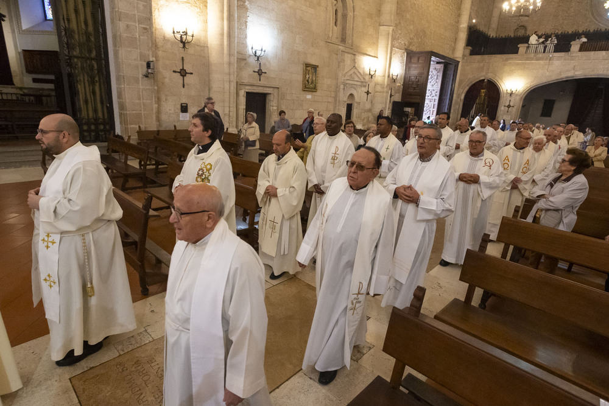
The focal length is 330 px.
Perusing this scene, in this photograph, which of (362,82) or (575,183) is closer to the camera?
(575,183)

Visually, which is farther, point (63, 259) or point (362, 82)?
point (362, 82)

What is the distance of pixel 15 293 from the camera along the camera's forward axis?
3514 mm

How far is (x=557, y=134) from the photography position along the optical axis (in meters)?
8.47

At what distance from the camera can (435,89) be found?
23.2m

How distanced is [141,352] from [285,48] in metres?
12.1

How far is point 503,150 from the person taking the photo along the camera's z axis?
20.3ft

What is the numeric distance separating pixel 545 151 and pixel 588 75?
56.6 feet

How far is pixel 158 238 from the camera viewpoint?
4.38 metres

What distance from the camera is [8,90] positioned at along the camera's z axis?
12180 millimetres

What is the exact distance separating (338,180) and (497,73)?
23.4 metres

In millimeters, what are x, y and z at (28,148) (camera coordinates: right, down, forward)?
(-7260, -1441, 8773)

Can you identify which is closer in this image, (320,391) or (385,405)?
(385,405)

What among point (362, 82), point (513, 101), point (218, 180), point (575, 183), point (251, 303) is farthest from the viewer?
point (513, 101)

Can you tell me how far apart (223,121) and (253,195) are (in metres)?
7.52

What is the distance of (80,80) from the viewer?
9.14 m

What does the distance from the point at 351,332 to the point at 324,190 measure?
2.62 meters

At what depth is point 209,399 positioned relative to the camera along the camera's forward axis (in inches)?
70.3

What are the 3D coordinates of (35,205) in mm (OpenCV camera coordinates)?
(-1899, 17, 2352)

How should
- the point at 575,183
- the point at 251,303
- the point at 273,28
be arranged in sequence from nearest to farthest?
the point at 251,303
the point at 575,183
the point at 273,28

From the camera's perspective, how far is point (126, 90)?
898 centimetres

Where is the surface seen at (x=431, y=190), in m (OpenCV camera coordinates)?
(1.31, -0.13, 3.44)

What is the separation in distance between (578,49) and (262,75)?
60.0ft
